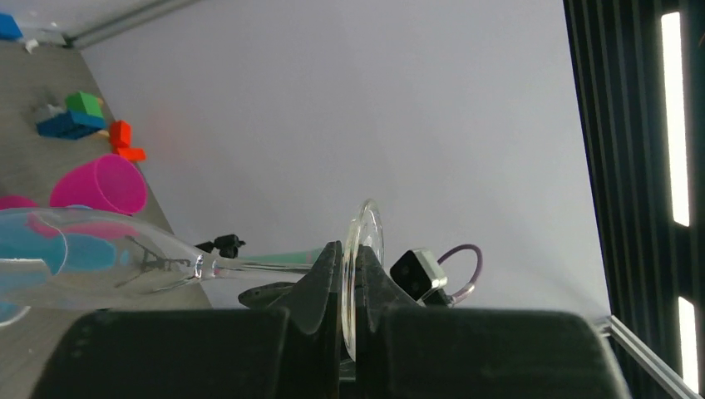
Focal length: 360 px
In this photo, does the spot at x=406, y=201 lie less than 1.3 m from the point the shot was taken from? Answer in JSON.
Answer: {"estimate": true}
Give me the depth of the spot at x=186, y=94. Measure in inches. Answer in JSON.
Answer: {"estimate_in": 29.6}
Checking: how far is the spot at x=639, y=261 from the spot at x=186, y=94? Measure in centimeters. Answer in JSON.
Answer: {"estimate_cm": 301.6}
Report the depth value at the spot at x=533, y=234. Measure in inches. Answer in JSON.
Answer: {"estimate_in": 33.1}
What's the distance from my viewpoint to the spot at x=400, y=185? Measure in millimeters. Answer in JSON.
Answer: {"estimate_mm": 807}
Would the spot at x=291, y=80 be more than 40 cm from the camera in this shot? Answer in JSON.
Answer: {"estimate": true}
